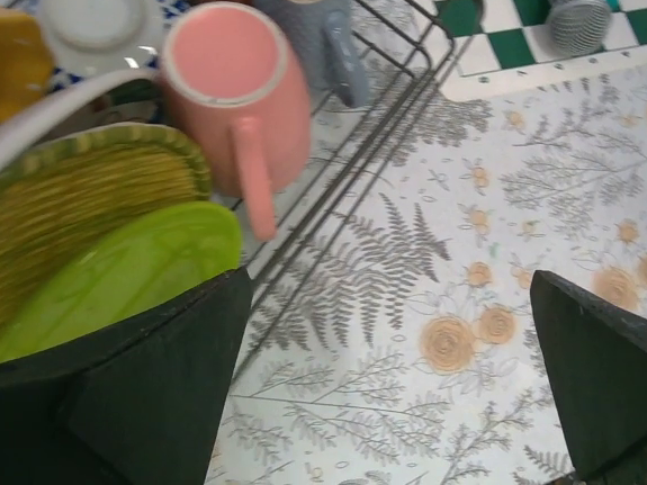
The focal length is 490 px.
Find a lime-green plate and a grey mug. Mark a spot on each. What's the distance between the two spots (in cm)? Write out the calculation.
Lime-green plate: at (123, 272), depth ≈ 20.3 cm
Grey mug: at (309, 1), depth ≈ 26.1 cm
Offset in the image plane ≈ 15.6 cm
Depth offset = 26.1 − 20.3 = 5.8 cm
Distance = √(offset in the image plane² + depth offset²) = √(15.6² + 5.8²) = 16.6 cm
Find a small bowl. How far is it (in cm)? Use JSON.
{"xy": [93, 12], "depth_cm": 26.9}
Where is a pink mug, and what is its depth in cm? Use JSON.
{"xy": [235, 92], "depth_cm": 22.3}
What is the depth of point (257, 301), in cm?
32.7
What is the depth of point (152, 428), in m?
0.091
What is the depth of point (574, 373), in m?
0.113
